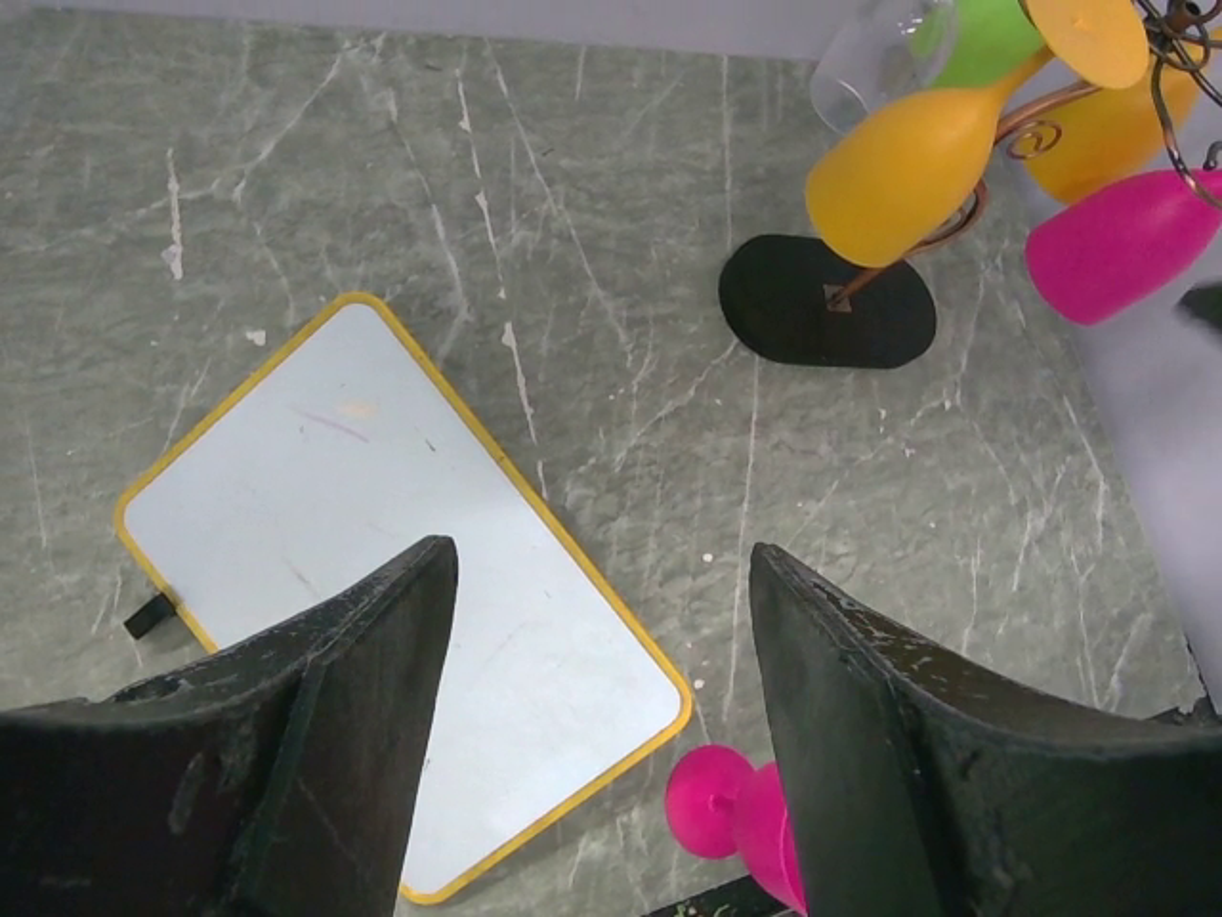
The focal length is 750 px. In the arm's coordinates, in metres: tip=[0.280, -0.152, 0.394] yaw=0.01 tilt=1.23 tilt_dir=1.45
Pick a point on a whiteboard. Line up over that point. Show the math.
Whiteboard: pixel (346, 457)
Going straight down, the gripper lands at: (426, 671)
Error right in the image ≈ -0.063 m
Error up in the image ≈ 0.107 m
Image right, in the arm's axes = (cos(yaw), sin(yaw)) = (cos(0.01), sin(0.01)) = (1.000, 0.010)
Image up, in the arm's axes = (-sin(yaw), cos(yaw)) = (-0.010, 1.000)
Move = error right × image right + error up × image up = -0.063 × (1.000, 0.010) + 0.107 × (-0.010, 1.000) = (-0.064, 0.106) m
New position = tip + move = (0.280, -0.152) + (-0.064, 0.106) = (0.216, -0.046) m
Distance to move = √((-0.064)² + 0.106²) = 0.124 m
Lined up already (within 0.02 m)? 0.124 ≥ 0.02, so no
